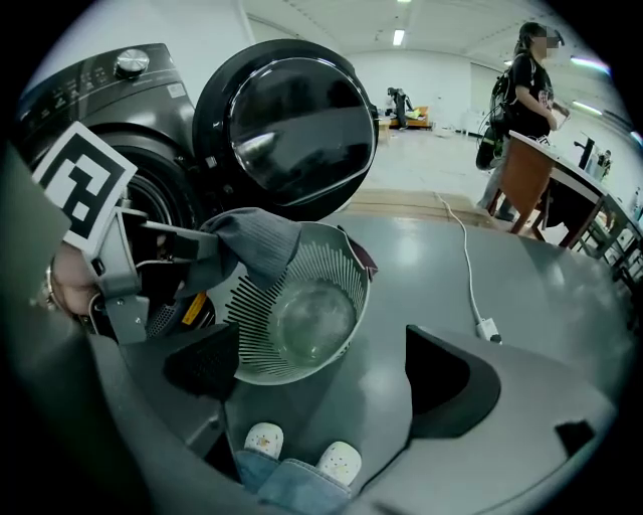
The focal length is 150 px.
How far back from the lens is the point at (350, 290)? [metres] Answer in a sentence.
From the lens, the point at (350, 290) is about 0.433 meters away.

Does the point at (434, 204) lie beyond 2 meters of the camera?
no

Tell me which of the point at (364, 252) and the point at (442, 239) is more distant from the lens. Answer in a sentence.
Out of the point at (364, 252) and the point at (442, 239), the one further from the camera is the point at (442, 239).

